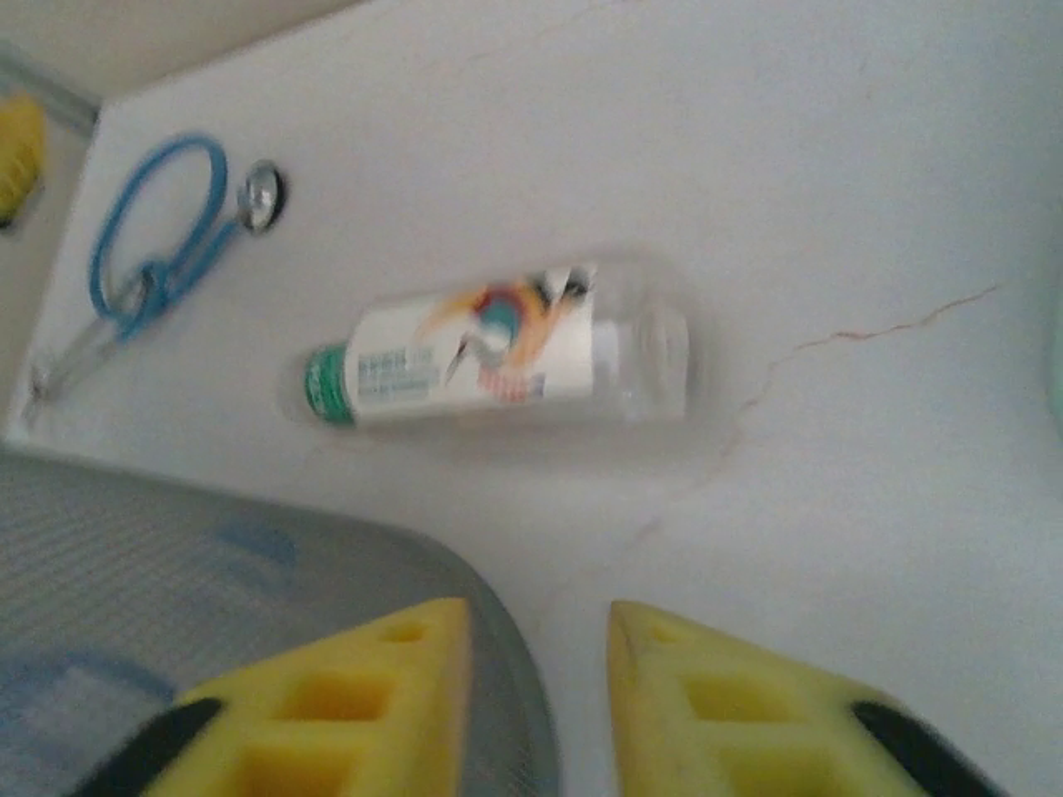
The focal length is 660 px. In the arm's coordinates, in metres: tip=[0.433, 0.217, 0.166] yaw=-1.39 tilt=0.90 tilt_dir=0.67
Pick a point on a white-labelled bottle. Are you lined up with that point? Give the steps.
White-labelled bottle: at (497, 357)
Spot straight below the gripper: (762, 612)
Gap right in the image ~ -0.068 m
Gap up in the image ~ 0.084 m
Image right, in the arm's axes = (cos(yaw), sin(yaw)) = (cos(-1.39), sin(-1.39)) = (0.180, -0.984)
Image up, in the arm's axes = (-sin(yaw), cos(yaw)) = (0.984, 0.180)
Move = gap right * image right + gap up * image up = -0.068 * (0.180, -0.984) + 0.084 * (0.984, 0.180) = (0.070, 0.082) m
New position = tip + move = (0.433, 0.217) + (0.070, 0.082) = (0.503, 0.299) m
Length of the move = sqrt(0.070**2 + 0.082**2) = 0.108 m
Lined up (within 0.02 m)? 0.108 >= 0.02, so no
